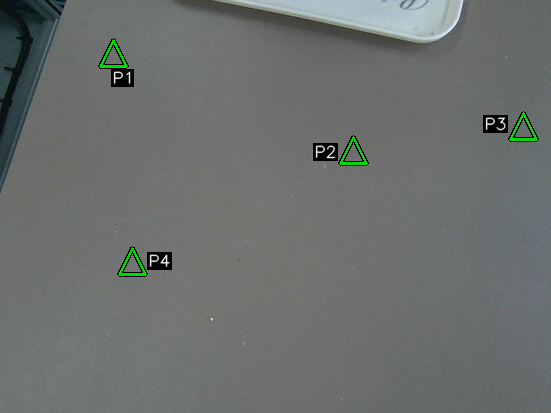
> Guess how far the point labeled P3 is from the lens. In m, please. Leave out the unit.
0.376
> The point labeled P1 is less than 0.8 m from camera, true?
yes
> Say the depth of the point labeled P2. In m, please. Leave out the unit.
0.385
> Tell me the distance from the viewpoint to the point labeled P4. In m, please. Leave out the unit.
0.389
